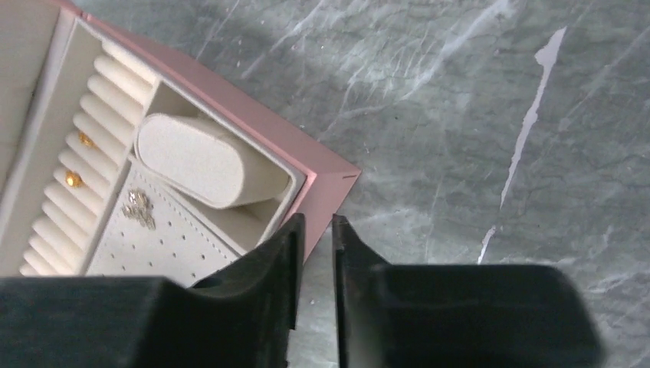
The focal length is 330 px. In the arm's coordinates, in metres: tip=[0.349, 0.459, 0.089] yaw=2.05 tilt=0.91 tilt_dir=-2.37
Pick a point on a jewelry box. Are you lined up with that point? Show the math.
Jewelry box: pixel (96, 83)
Where the gripper would land, going straight down: (363, 208)
Gap right in the image ≈ -0.147 m
Gap up in the image ≈ 0.079 m
Image right, in the arm's axes = (cos(yaw), sin(yaw)) = (cos(2.05), sin(2.05)) = (-0.461, 0.887)
Image up, in the arm's axes = (-sin(yaw), cos(yaw)) = (-0.887, -0.461)
Move = gap right × image right + gap up × image up = -0.147 × (-0.461, 0.887) + 0.079 × (-0.887, -0.461) = (-0.002, -0.167) m
Goal = tip + move = (0.349, 0.459) + (-0.002, -0.167) = (0.347, 0.292) m
Length of the move = √((-0.002)² + (-0.167)²) = 0.167 m
Lined up (within 0.02 m)? 0.167 ≥ 0.02, so no
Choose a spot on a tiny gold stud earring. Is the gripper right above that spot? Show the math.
Tiny gold stud earring: pixel (73, 179)
Where the gripper would land, going straight down: (363, 208)
Gap right in the image ≈ -0.170 m
Gap up in the image ≈ 0.020 m
Image right, in the arm's axes = (cos(yaw), sin(yaw)) = (cos(2.05), sin(2.05)) = (-0.461, 0.887)
Image up, in the arm's axes = (-sin(yaw), cos(yaw)) = (-0.887, -0.461)
Move = gap right × image right + gap up × image up = -0.170 × (-0.461, 0.887) + 0.020 × (-0.887, -0.461) = (0.061, -0.160) m
Goal = tip + move = (0.349, 0.459) + (0.061, -0.160) = (0.410, 0.299) m
Length of the move = √(0.061² + (-0.160)²) = 0.171 m
Lined up (within 0.02 m)? 0.171 ≥ 0.02, so no
